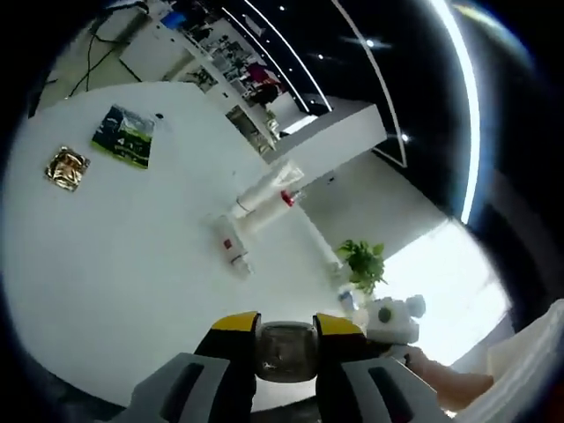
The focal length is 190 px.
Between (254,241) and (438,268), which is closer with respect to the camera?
(254,241)

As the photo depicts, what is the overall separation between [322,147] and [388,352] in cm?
286.1

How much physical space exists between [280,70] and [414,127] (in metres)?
4.488

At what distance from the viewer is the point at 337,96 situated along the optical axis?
353.3 centimetres

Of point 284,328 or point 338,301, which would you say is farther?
point 338,301

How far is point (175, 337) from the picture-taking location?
15.5 cm

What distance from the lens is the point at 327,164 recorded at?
2.833m

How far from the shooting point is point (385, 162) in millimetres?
3221

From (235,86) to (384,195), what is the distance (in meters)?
3.451

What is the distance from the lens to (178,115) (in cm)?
40.0

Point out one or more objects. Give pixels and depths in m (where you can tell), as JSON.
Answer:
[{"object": "white desk", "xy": [132, 256], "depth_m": 0.156}, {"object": "clear bottle", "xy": [284, 352]}]

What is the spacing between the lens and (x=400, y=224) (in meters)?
2.499

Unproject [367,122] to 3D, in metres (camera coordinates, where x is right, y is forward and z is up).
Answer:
(1.232, 2.392, 1.709)

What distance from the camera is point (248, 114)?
2.051 meters

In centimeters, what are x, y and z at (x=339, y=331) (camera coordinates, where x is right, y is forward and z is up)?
(2.6, 8.2, -5.2)

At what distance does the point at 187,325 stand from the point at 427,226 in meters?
3.039

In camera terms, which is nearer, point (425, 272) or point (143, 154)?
point (143, 154)

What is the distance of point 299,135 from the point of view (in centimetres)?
269.7
